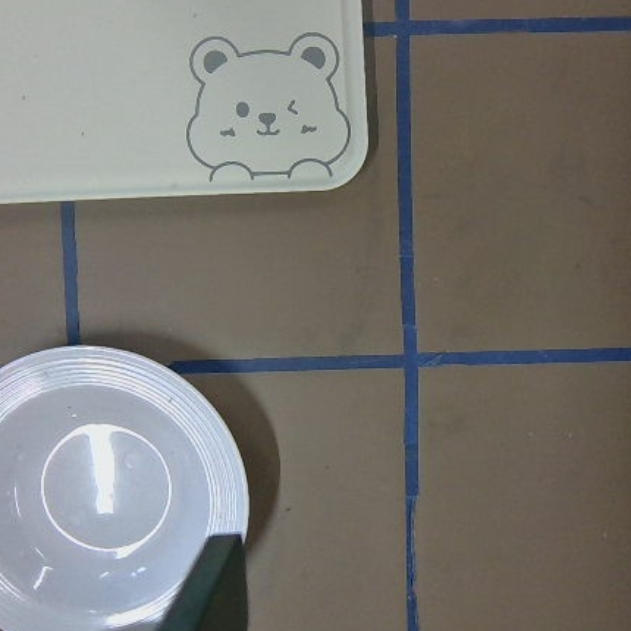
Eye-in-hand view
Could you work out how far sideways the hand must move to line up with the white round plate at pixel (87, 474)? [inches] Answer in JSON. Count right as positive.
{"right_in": -9.5}
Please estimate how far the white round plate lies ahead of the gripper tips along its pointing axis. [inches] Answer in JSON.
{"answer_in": 13.1}
